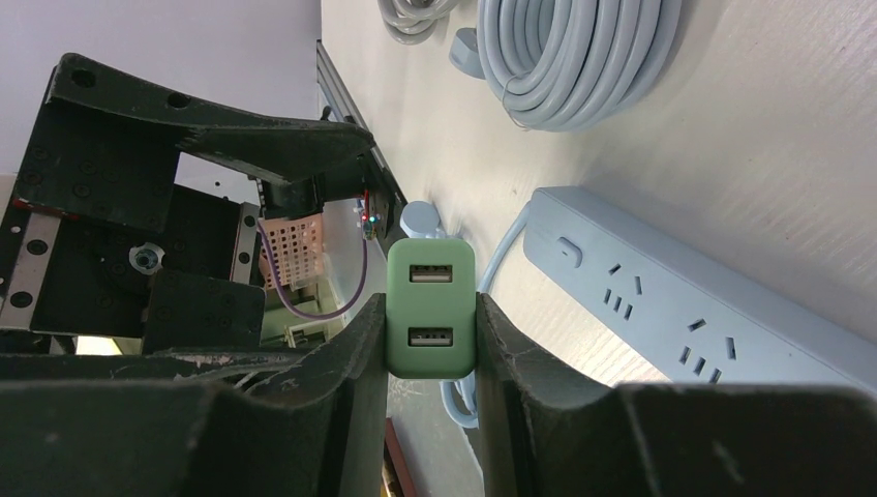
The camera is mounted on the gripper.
When the socket strip is moved to the green USB charger plug, does it go right or left in the photo?
=> left
I'm curious, is the green USB charger plug wider than 0.012m? Return a boolean.
=> True
